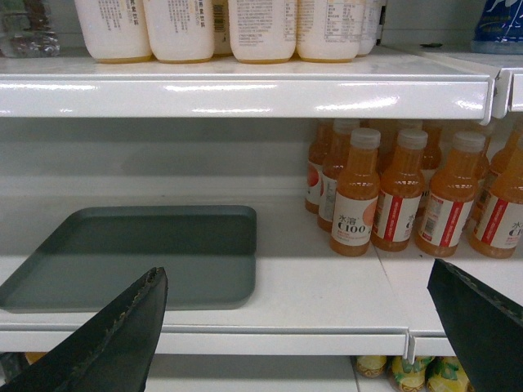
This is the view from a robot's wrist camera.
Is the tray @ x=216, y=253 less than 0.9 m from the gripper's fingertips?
yes
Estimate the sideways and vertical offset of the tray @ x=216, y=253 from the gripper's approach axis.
left 0.096 m, down 0.260 m
